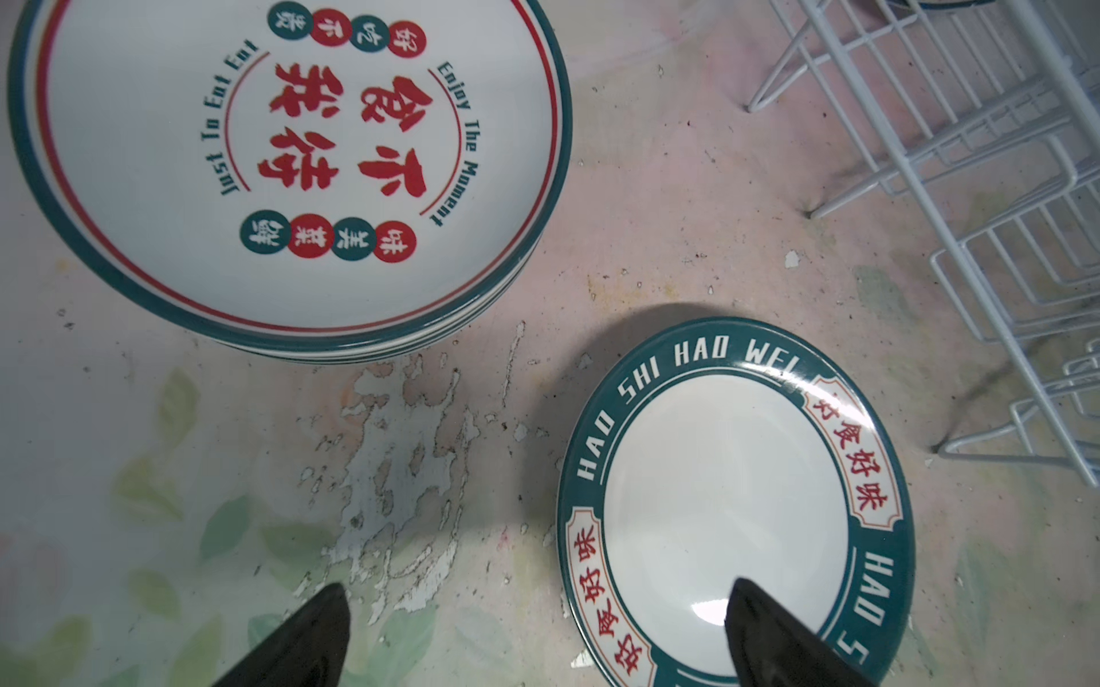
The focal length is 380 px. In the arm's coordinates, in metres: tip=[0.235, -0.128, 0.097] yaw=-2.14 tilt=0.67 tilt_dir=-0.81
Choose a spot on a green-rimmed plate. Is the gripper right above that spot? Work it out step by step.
Green-rimmed plate: pixel (732, 505)
Where the gripper would land: (495, 528)
Error right in the picture ≈ 0.124 m
Error up in the picture ≈ 0.006 m
Picture right, in the arm's axes = (cos(yaw), sin(yaw)) = (cos(-2.14), sin(-2.14)) = (-0.539, -0.842)
Picture up, in the arm's axes = (-sin(yaw), cos(yaw)) = (0.842, -0.539)
Move = error right × picture right + error up × picture up = 0.124 × (-0.539, -0.842) + 0.006 × (0.842, -0.539) = (-0.062, -0.108) m
New position = tip + move = (0.235, -0.128) + (-0.062, -0.108) = (0.173, -0.236) m
Length of the move = √((-0.062)² + (-0.108)²) = 0.125 m
Lined up (within 0.02 m)? 0.125 ≥ 0.02, so no
